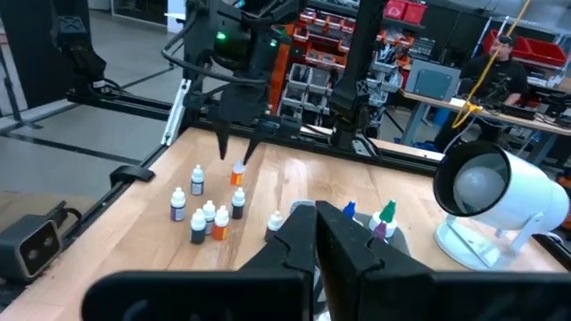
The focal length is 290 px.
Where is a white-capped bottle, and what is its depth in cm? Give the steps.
Location: (179, 200)
Endpoints: (177, 187), (177, 220)
Size in the image = 220 − 187 = 33 px
True size ≈ 4.6 cm
Distance = focal length × true size / size in the image = 290 × 4.6 / 33 = 40.4 cm
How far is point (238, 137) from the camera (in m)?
0.668
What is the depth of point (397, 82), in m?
2.107
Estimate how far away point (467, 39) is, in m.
4.258
